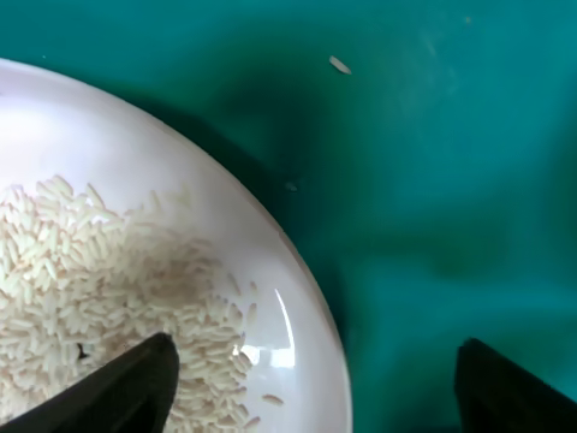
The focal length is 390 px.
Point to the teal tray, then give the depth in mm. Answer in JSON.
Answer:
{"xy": [475, 181], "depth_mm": 109}

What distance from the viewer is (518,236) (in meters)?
0.112

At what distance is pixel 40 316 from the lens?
0.375 feet

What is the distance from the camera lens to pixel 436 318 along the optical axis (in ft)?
0.390

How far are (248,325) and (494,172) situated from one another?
86 millimetres

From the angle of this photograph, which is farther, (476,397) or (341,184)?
(341,184)

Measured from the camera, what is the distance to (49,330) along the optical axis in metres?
0.114

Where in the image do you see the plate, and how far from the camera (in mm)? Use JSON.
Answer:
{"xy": [53, 143], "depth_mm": 109}

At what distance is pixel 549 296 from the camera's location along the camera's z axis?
115mm

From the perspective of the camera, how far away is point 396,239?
0.114m

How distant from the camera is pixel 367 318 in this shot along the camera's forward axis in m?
0.120

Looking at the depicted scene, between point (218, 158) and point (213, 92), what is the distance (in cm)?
1.8

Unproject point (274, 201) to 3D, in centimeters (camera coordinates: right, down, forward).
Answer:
(-0.4, -0.4, 11.4)

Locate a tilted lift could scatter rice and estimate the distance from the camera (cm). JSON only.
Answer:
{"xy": [41, 277], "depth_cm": 11.4}

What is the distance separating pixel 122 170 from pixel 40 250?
3.3 cm

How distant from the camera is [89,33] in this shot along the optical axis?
10.7cm

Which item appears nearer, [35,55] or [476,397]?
[476,397]

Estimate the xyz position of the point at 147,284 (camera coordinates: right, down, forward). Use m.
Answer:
(-0.040, 0.019, 0.115)

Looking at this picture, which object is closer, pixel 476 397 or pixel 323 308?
pixel 476 397

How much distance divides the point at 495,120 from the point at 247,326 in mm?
94
